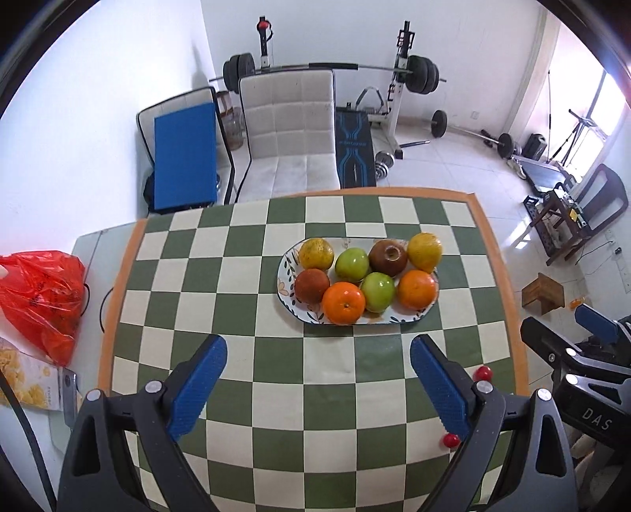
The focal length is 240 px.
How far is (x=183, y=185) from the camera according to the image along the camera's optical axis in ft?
2.835

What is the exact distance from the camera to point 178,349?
1.204 feet

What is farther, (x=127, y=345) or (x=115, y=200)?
(x=115, y=200)

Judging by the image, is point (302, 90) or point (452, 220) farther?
point (302, 90)

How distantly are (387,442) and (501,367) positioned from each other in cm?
26.2

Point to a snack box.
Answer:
[28, 384]

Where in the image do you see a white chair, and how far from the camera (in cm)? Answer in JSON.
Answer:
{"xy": [292, 130], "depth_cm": 96.5}

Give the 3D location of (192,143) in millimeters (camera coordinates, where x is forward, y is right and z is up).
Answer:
(813, -520, 517)

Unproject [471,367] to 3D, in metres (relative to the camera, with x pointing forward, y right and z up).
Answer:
(0.343, 0.276, -0.180)

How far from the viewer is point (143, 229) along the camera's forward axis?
0.498m

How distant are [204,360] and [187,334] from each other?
359 mm

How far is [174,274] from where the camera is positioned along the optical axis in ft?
1.438

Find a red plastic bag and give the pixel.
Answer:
(40, 295)

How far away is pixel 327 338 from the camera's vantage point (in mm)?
380

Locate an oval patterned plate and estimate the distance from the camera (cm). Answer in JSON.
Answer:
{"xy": [284, 284], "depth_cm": 40.2}

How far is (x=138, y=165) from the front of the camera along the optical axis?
835 mm

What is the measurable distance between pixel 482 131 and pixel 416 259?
278.2 centimetres

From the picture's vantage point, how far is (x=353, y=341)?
37.7 centimetres

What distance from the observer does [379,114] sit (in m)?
1.808

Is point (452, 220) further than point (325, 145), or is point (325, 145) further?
point (325, 145)

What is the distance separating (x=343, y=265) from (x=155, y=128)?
1043mm
